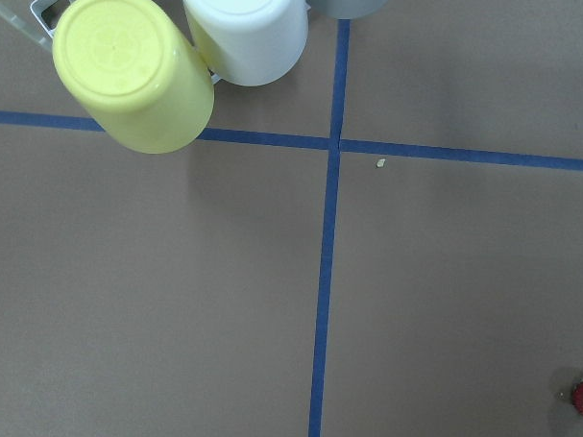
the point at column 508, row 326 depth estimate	37 cm
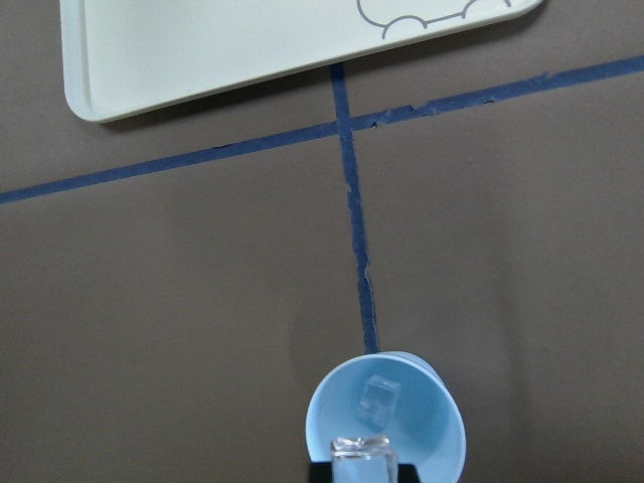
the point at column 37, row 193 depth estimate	40 cm
